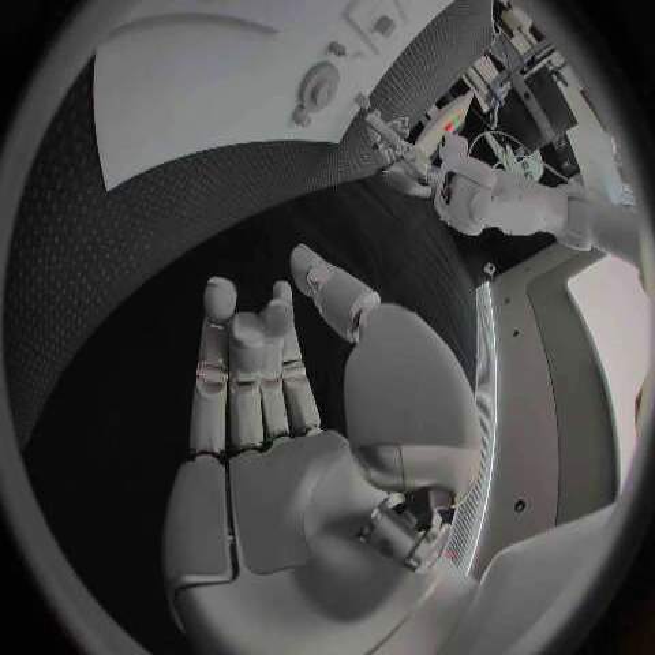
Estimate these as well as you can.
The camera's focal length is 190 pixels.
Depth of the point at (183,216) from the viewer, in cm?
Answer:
Roughly 17.9 centimeters.
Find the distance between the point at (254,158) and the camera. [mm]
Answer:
Roughly 206 millimeters.
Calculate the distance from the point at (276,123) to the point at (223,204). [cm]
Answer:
Roughly 12.1 centimeters.
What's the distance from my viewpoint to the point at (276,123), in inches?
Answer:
Roughly 6.9 inches.
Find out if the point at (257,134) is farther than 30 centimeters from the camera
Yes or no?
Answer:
No.
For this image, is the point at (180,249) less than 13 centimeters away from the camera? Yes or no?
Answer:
No.
